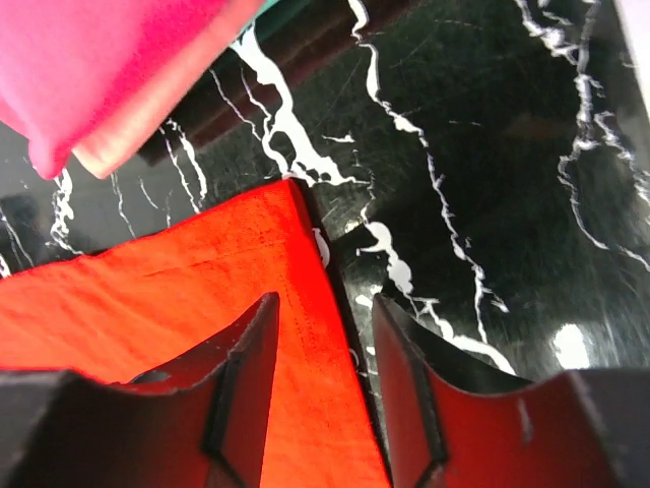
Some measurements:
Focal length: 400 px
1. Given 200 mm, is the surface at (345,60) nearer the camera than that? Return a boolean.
True
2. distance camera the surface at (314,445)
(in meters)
0.195 m.
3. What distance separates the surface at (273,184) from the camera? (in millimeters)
150 mm.
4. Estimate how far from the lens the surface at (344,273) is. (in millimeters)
156 mm.
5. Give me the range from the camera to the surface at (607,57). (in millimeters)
97 mm.
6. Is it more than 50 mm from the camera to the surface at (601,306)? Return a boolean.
True
